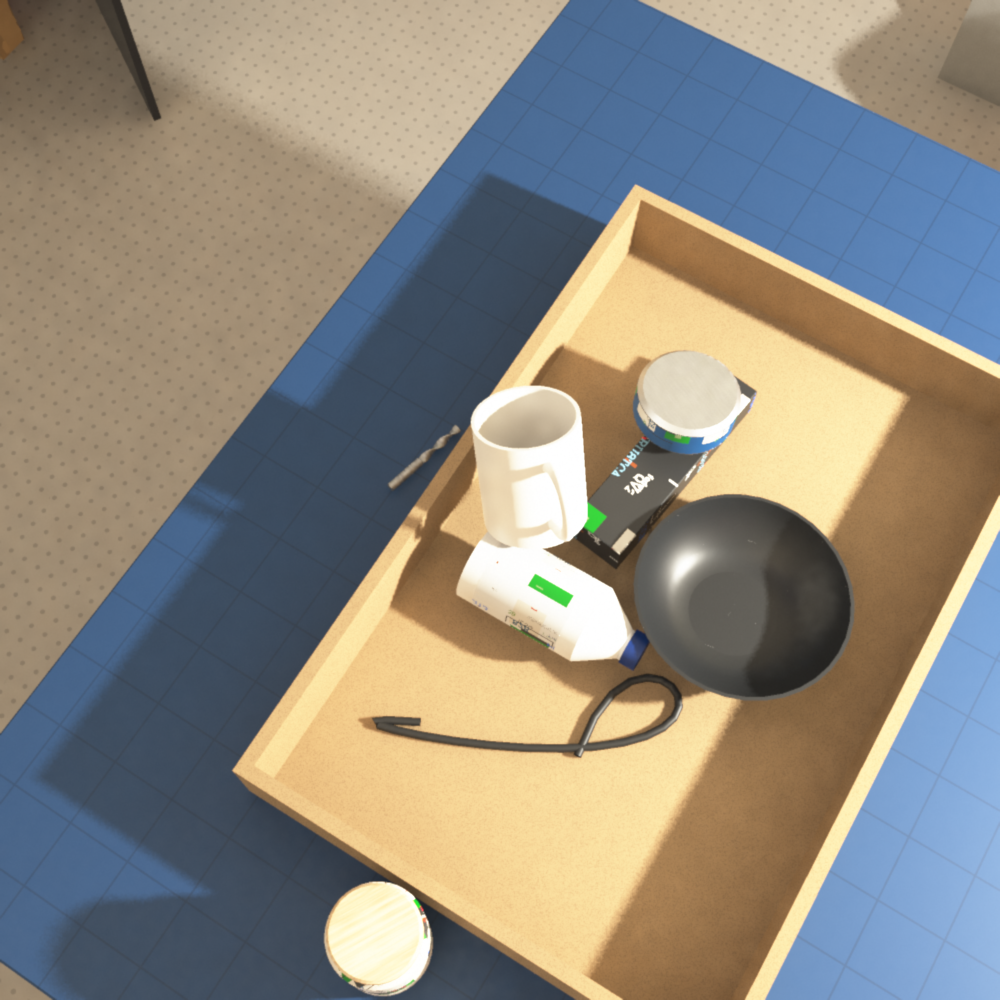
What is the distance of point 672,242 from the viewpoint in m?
1.202

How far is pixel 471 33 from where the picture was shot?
2498 millimetres

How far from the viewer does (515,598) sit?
104.5 centimetres

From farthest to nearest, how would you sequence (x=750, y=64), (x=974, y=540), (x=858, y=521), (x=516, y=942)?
(x=750, y=64)
(x=858, y=521)
(x=974, y=540)
(x=516, y=942)

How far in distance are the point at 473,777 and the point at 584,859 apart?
0.344 ft

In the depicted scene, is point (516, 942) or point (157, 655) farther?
point (157, 655)

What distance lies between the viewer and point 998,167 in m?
2.386

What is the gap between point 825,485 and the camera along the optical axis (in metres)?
1.148

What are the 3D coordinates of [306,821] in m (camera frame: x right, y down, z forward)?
(-0.142, 0.236, 0.992)

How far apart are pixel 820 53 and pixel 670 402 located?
1.642m

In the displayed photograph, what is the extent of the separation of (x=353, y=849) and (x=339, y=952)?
0.081 metres

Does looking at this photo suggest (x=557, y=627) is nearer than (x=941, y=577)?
Yes

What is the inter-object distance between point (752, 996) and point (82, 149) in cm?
197.7

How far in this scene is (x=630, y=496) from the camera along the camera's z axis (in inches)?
43.42

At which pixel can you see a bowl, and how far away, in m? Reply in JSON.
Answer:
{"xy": [744, 597], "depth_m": 1.102}

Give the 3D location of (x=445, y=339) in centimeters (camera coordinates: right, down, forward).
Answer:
(-4.9, -14.3, 120.5)

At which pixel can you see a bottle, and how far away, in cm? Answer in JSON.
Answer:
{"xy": [550, 603], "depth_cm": 103.8}

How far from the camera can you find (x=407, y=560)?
3.544 ft

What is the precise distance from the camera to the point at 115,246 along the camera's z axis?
2.313 meters
